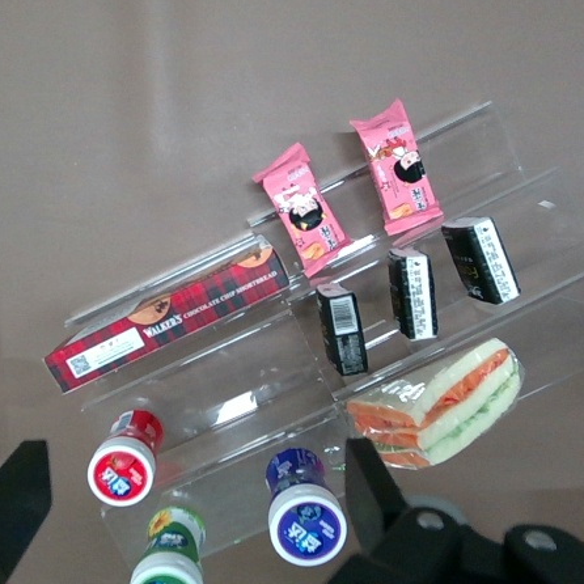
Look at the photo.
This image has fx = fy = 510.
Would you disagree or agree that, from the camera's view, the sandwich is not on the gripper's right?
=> disagree
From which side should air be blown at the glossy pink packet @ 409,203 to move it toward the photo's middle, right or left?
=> right
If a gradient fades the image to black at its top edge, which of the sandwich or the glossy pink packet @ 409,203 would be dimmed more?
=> the glossy pink packet
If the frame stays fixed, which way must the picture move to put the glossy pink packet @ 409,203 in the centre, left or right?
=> left
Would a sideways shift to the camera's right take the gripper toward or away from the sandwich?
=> toward
